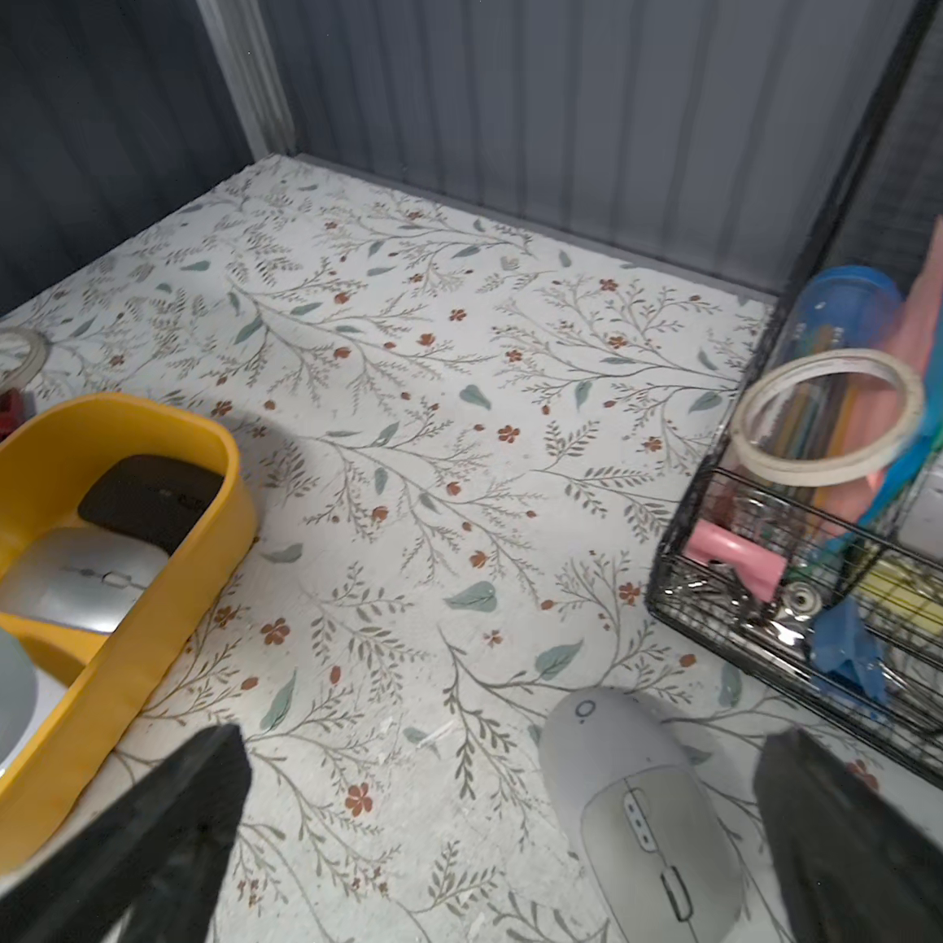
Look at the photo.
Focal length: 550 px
Suppose you drive the end effector forward by 20 cm. Would you still come up short of the flowery table cover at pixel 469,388? Answer yes or no.

yes

Please report the up or down distance, in the wrist camera image, between the gripper's pointing line and the grey mouse at pixel 626,792.

down: 14.7 cm

which way to nudge the arm for the grey mouse at pixel 626,792, left or right

right

Compute the lateral displacement of the flowery table cover from the center of the fingertips.

left: 3.6 cm

